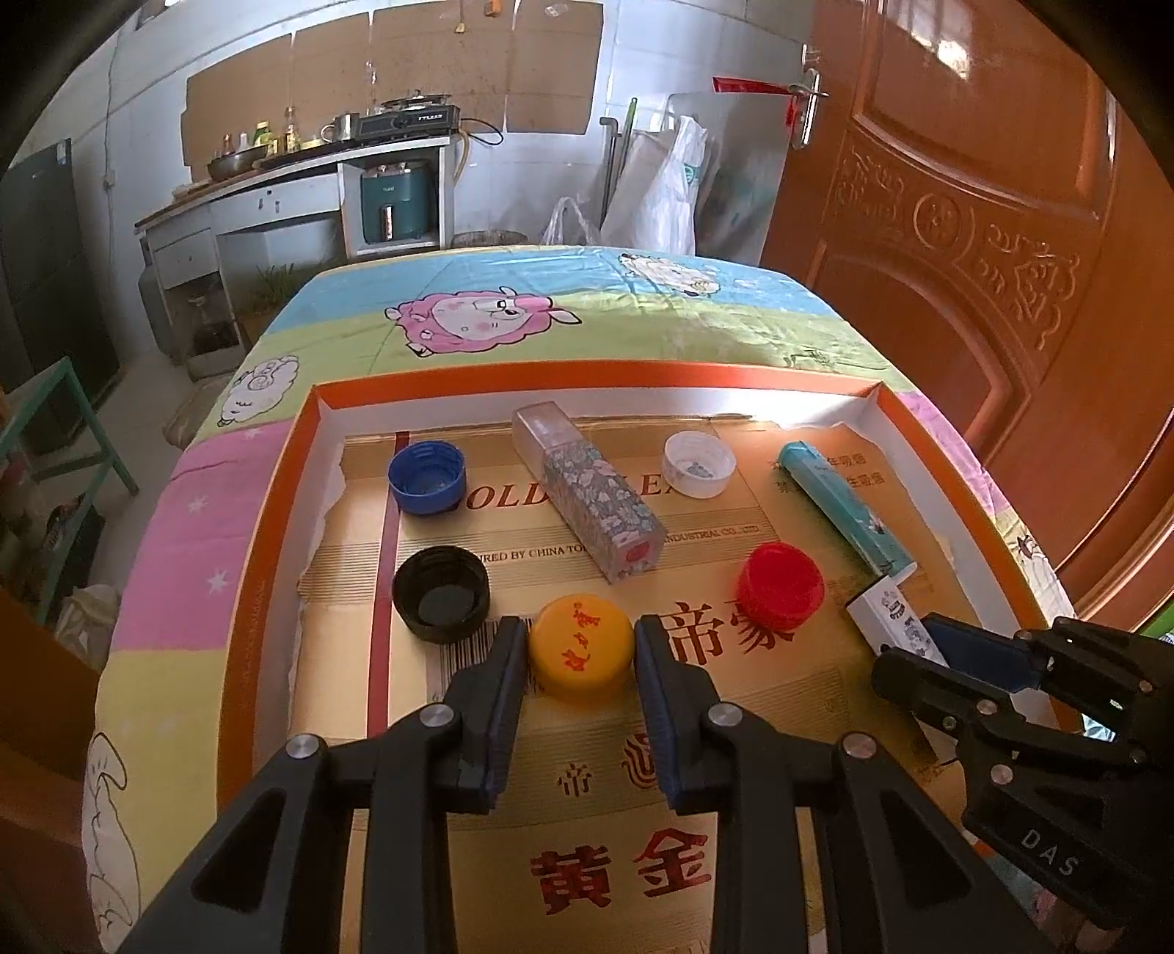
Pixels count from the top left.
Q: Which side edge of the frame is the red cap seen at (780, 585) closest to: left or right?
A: Right.
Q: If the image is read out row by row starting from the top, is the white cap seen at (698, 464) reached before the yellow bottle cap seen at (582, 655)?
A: Yes.
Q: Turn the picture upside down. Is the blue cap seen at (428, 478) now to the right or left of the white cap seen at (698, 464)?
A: Right.
